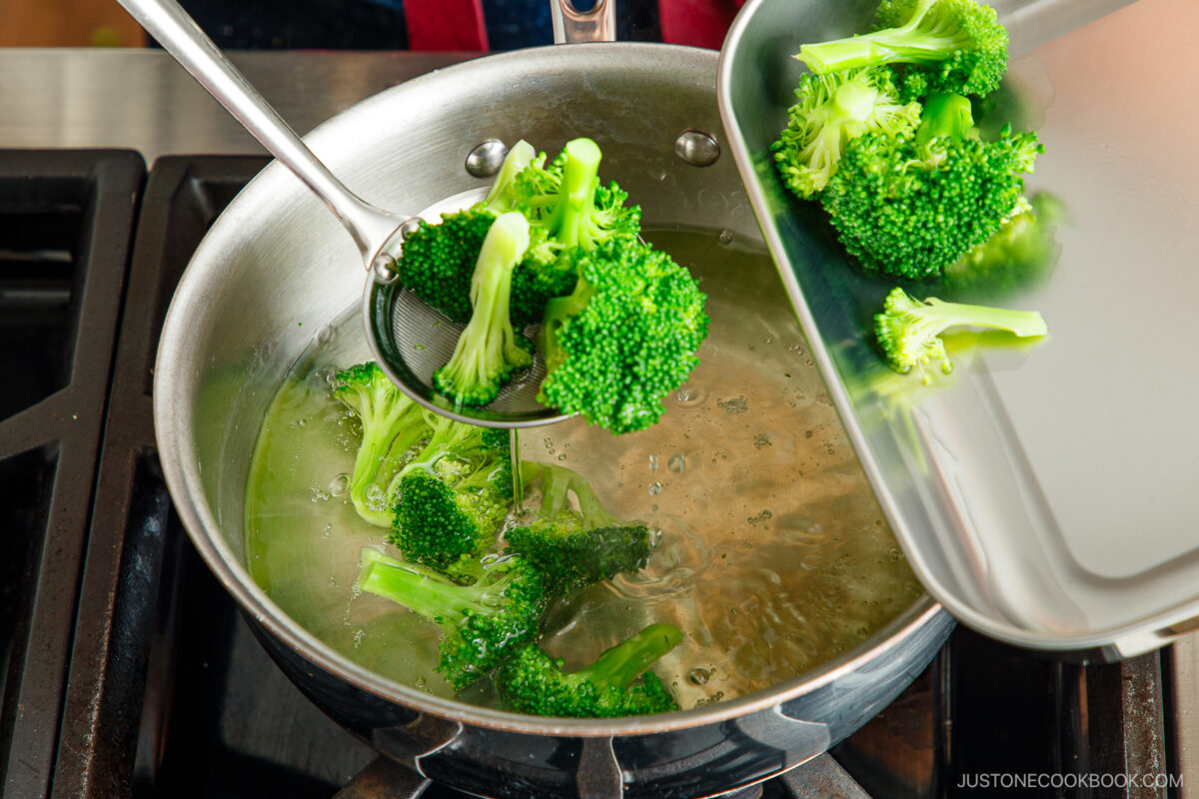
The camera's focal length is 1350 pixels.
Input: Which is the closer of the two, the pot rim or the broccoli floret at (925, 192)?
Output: pot rim
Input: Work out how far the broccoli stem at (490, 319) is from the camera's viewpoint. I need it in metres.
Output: 0.405
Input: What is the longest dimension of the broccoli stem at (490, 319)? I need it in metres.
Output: 0.060
